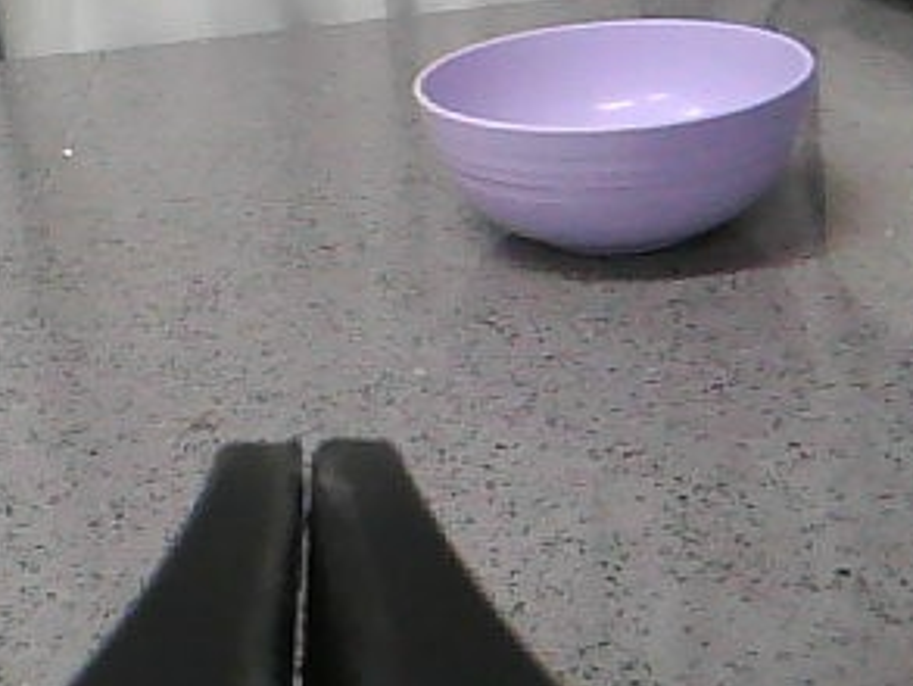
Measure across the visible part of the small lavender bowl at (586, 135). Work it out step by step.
Real span ≈ 11.6 cm
Opposite edges: (431, 135), (796, 135)
Apparent span = 796 - 431 = 365 px
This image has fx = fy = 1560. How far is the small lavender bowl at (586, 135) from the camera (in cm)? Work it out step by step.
Depth = focal length · real span / apparent span = 1560 · 11.6 / 365 = 49.6 cm
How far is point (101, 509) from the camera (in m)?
0.394
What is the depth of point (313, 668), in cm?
8.1
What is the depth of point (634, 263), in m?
0.521
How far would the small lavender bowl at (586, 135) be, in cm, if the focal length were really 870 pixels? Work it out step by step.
Depth = focal length · real span / apparent span = 870 · 11.6 / 365 = 27.6 cm
